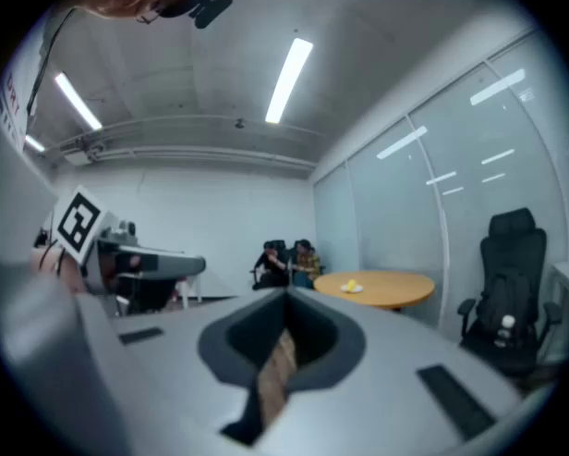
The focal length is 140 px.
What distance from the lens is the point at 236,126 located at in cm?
180.1

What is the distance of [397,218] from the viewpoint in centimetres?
126.0

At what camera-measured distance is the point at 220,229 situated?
2588mm

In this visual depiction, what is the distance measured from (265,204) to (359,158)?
1.962m

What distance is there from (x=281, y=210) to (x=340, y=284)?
2.152 metres

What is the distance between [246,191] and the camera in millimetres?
2829

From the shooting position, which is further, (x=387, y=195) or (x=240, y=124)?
(x=240, y=124)

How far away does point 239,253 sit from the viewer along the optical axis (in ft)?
8.636

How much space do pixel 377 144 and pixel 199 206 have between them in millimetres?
3159

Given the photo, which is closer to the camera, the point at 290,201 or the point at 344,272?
the point at 344,272

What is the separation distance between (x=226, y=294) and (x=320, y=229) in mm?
2247

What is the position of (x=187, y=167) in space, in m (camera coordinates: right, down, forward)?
(-2.132, -1.290, 2.514)

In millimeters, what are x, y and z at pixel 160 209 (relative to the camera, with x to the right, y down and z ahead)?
(-2535, -349, 2268)

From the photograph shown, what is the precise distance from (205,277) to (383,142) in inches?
139.18

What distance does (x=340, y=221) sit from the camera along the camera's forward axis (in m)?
2.197

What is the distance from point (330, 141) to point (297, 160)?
2.412ft

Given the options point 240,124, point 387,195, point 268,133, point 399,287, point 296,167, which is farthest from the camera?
point 296,167

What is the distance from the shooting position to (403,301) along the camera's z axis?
0.566 m

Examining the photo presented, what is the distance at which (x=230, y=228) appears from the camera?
264.8cm

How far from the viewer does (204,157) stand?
2.266 m

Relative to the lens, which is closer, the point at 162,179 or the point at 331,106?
the point at 331,106

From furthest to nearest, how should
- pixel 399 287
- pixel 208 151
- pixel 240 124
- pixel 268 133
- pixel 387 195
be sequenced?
pixel 268 133
pixel 208 151
pixel 240 124
pixel 387 195
pixel 399 287

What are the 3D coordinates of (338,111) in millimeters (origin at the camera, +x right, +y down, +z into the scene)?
(988, -2106, 1964)
